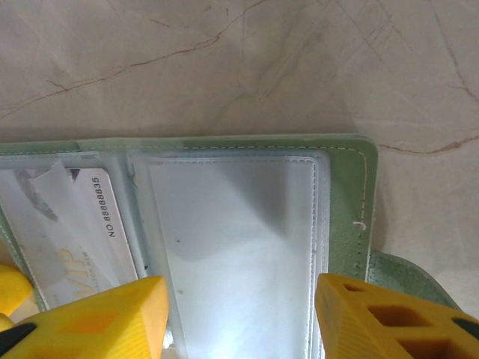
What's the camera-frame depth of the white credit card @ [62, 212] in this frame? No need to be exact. 117 millimetres
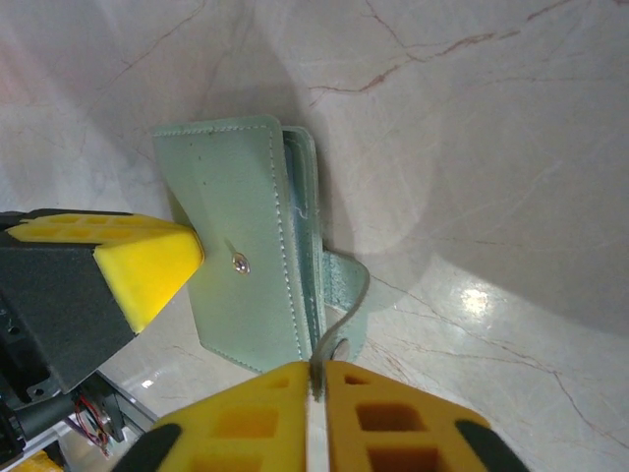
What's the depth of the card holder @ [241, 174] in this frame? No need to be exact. 127 millimetres
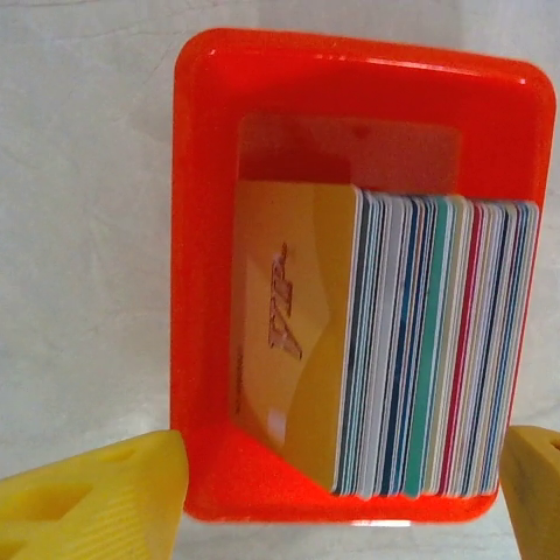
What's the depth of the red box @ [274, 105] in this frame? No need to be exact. 143 millimetres
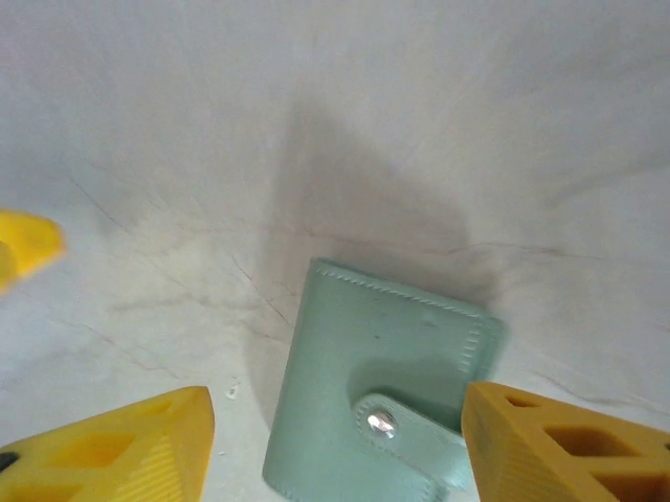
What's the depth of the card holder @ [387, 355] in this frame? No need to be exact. 155 millimetres
